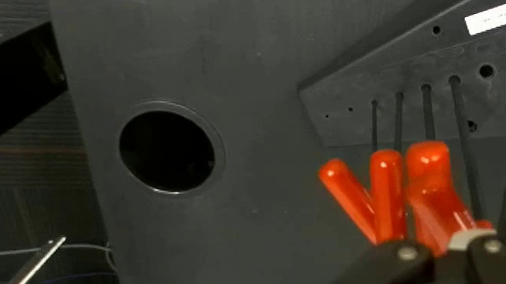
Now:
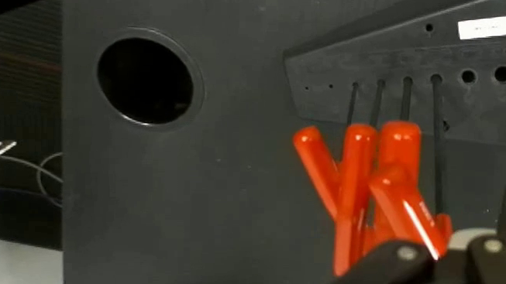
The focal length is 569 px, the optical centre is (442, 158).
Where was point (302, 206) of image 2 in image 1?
[346, 237]
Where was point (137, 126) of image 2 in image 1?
[170, 196]
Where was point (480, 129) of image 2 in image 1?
[502, 121]
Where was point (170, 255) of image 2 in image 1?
out of view
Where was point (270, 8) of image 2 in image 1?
[267, 51]
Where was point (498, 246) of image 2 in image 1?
on the gripper
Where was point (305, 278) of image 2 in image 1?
out of view
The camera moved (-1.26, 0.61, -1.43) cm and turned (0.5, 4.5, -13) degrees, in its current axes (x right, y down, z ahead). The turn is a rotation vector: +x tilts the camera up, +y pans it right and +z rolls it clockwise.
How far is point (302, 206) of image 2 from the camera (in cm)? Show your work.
Same point in image 1: (346, 237)
Lens distortion: small
Without the rotation = (346, 237) rotated by (-0.5, -4.5, 13) degrees = (283, 214)
Disparity in x = 283 − 302 = -19 px
Pixels from centre = 283 − 442 = -159 px
Depth = (focal length × move right − pixels from centre × move ahead) / disparity = (569 × (-1.26) − (-159) × (-1.43)) / (-19) = (-716.94 − 227.37) / (-19) = -944.31 / (-19) = 49.7 cm
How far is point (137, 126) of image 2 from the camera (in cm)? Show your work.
Same point in image 1: (170, 196)
Lens distortion: small
Without the rotation = (170, 196) rotated by (-0.5, -4.5, 13) degrees = (111, 133)
Disparity in x = 111 − 137 = -26 px
Pixels from centre = 111 − 442 = -331 px
Depth = (focal length × move right − pixels from centre × move ahead) / disparity = (569 × (-1.26) − (-331) × (-1.43)) / (-26) = (-716.94 − 473.33) / (-26) = -1190.27 / (-26) = 45.8 cm
